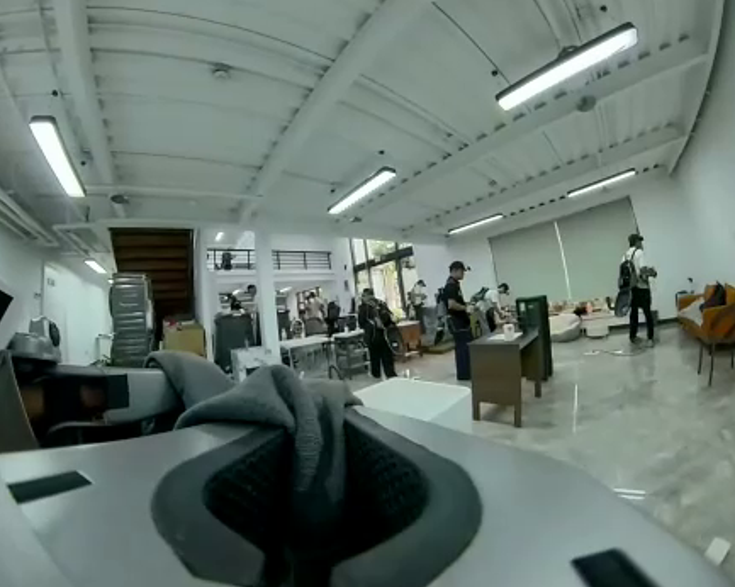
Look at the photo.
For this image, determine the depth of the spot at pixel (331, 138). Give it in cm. Close to 231.9 cm.
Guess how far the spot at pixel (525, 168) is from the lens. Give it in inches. 134.2 in, roughly.
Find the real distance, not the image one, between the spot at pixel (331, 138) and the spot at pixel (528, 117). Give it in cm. Looks like 205.8 cm.
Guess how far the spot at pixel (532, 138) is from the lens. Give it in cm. That's 260.8 cm.
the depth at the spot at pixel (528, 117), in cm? Maybe 215.7 cm.
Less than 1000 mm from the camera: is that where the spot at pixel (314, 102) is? no
